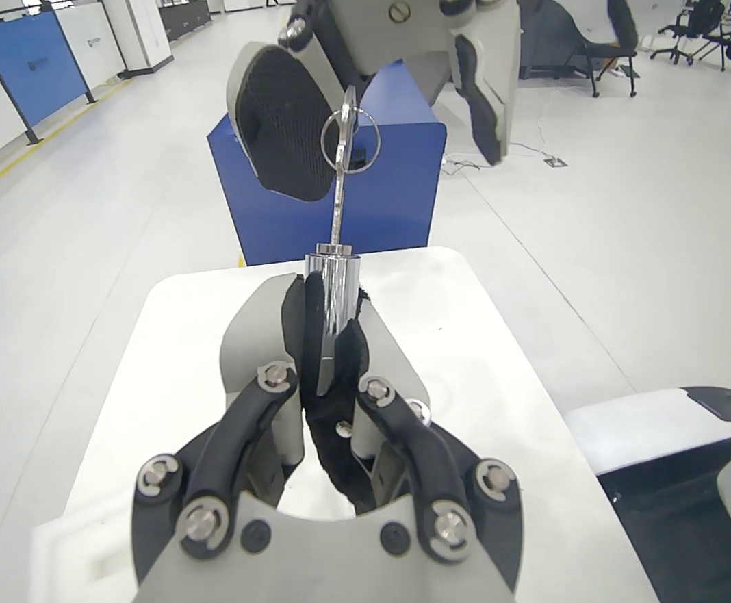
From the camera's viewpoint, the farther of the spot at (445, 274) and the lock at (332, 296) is the spot at (445, 274).
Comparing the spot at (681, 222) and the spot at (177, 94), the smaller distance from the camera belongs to the spot at (681, 222).
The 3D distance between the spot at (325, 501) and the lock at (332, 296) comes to 32.3 centimetres.
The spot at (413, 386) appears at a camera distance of 9.5 centimetres.
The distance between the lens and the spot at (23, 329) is 125.9 centimetres.
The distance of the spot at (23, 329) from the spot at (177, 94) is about 359.3 centimetres.
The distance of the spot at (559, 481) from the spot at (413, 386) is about 37.9 centimetres.
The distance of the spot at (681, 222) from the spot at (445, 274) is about 211.4 centimetres.
